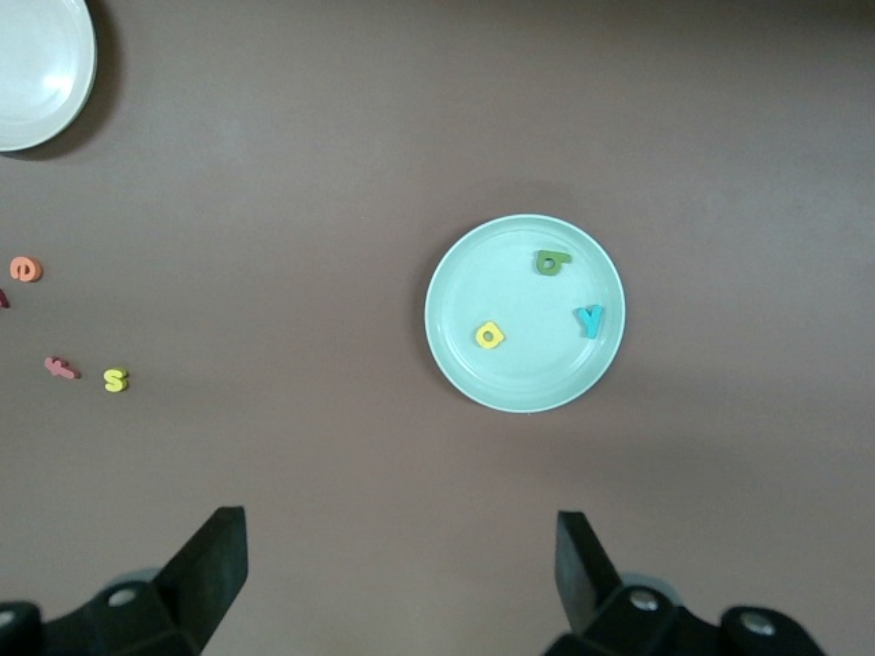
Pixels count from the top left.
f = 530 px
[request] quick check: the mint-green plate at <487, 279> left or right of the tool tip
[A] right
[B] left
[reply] A
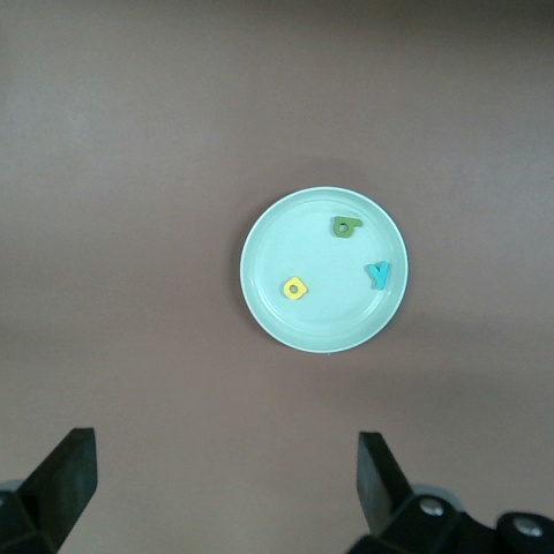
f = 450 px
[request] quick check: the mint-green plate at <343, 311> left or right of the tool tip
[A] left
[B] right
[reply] B
